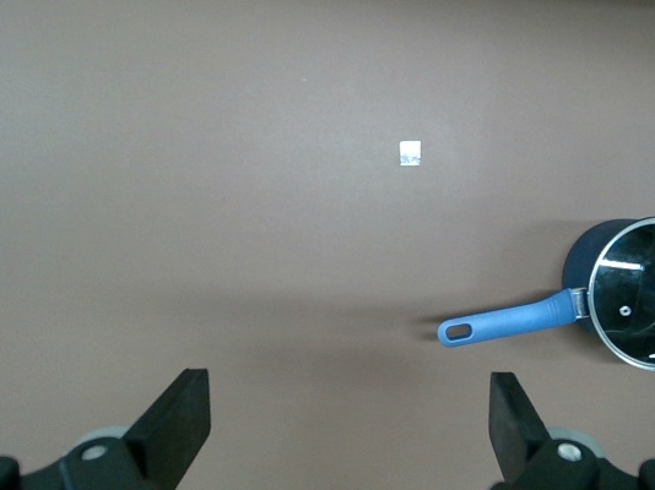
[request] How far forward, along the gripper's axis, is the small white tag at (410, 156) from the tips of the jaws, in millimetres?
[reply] 437
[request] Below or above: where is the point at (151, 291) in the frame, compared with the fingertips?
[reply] above
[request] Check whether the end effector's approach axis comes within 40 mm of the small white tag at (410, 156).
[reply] no
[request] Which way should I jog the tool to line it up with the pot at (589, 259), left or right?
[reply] right
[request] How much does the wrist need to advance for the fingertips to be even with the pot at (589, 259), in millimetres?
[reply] 373
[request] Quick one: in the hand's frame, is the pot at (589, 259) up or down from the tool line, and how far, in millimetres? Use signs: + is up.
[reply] -36
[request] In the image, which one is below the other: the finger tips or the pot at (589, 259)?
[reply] the finger tips
